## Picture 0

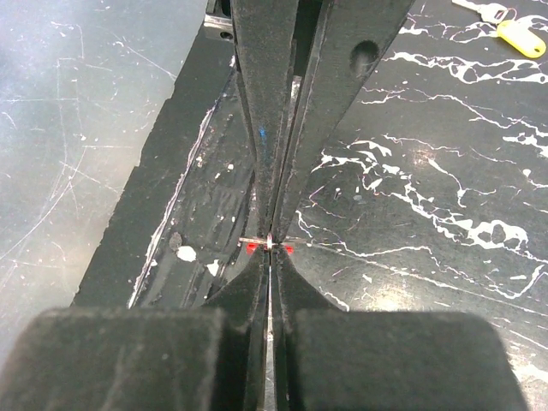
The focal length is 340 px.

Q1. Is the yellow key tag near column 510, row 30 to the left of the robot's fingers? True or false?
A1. false

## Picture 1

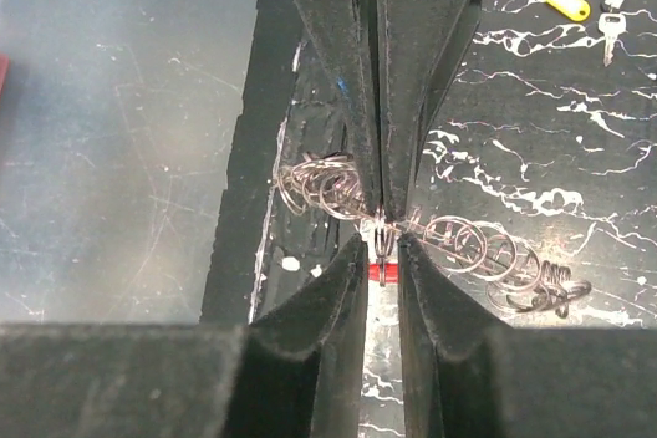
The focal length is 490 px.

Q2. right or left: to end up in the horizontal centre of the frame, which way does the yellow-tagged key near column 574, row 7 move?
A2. left

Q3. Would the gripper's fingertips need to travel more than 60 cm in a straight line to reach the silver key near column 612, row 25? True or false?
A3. false

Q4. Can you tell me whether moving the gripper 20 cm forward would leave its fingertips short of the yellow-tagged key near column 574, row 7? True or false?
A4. true

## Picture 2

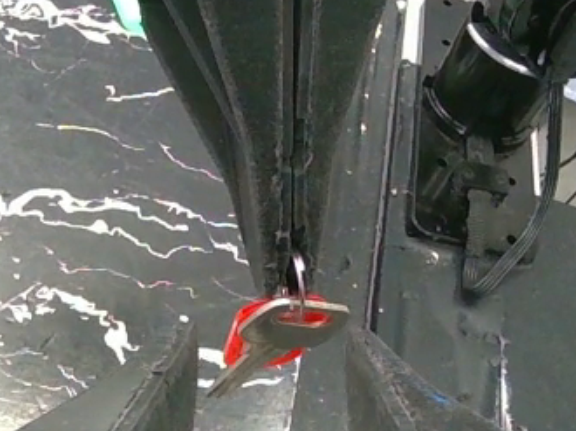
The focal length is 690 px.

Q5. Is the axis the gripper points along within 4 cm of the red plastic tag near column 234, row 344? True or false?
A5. true

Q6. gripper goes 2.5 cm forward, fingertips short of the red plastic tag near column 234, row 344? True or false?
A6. false

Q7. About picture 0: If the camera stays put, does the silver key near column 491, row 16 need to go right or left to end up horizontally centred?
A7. left

